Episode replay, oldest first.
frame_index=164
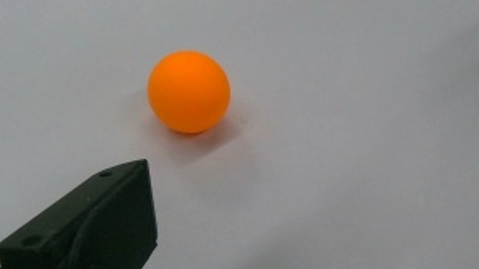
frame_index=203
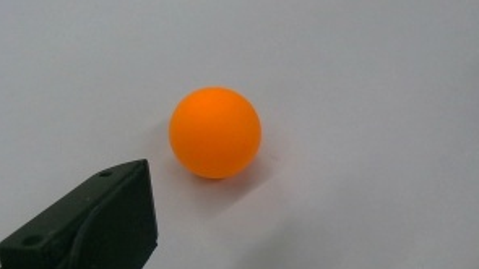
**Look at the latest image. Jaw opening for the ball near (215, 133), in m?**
Around 0.038 meters across.

